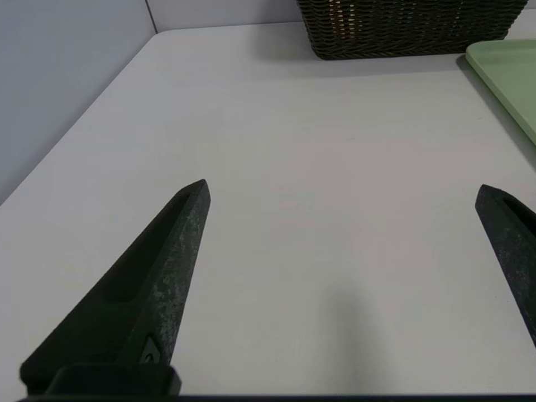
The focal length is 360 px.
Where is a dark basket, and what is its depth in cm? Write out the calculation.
Pixel: (410, 28)
Edge pixels: (306, 30), (508, 30)
Apparent size = 508 − 306 = 202 px
True size ≈ 23.9 cm
Distance = focal length × true size ÷ apparent size = 360 × 23.9 ÷ 202 = 42.6 cm
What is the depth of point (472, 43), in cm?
43.4
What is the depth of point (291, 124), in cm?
34.2
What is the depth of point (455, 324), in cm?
18.7
